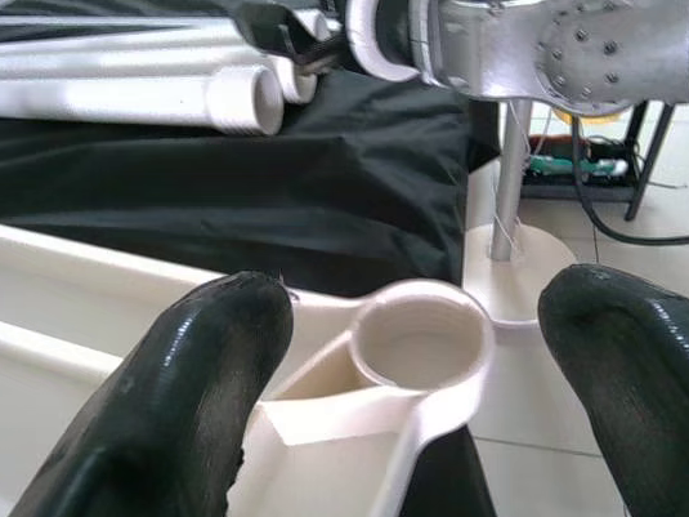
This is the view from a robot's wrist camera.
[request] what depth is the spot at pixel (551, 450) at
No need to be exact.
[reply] The spot at pixel (551, 450) sits 860 millimeters from the camera.
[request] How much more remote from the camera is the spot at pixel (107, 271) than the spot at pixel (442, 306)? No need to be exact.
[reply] The front-to-back separation from the spot at pixel (442, 306) back to the spot at pixel (107, 271) is 46 millimeters.
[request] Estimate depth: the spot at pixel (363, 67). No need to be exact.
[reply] From where the picture was taken, the spot at pixel (363, 67) is about 282 millimeters away.
